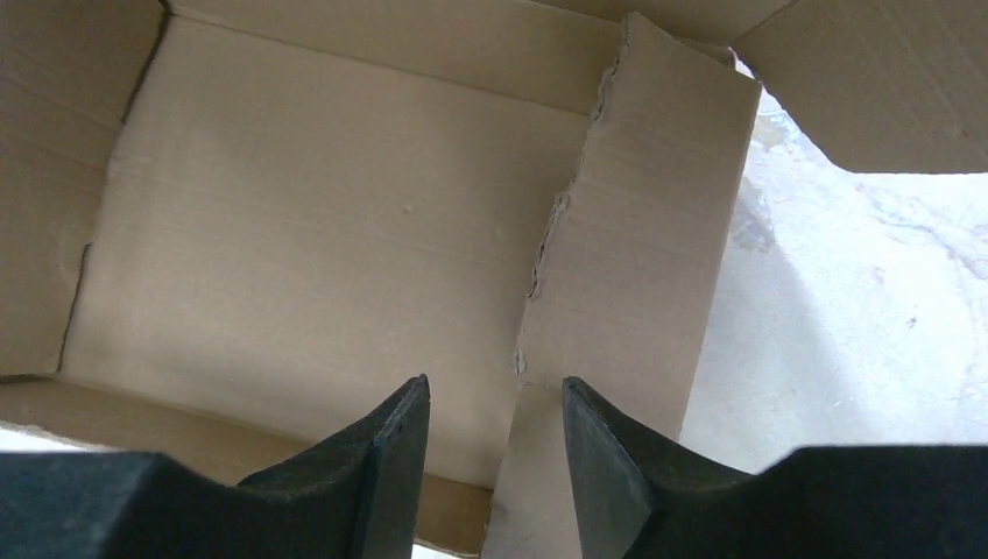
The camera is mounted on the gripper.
**With x increasing rightward, is the step dx from the image centre to the box at (344,197) positive?**
no

**Hooking the box at (344,197) and towing it rightward across the picture would take it which way, toward the centre or away from the centre?**
toward the centre

